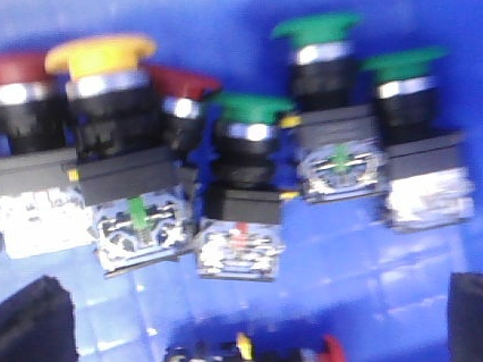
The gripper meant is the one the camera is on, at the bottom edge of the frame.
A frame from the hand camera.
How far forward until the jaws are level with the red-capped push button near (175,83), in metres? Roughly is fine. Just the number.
0.12
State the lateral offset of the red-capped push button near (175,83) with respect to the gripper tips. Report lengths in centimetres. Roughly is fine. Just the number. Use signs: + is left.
3
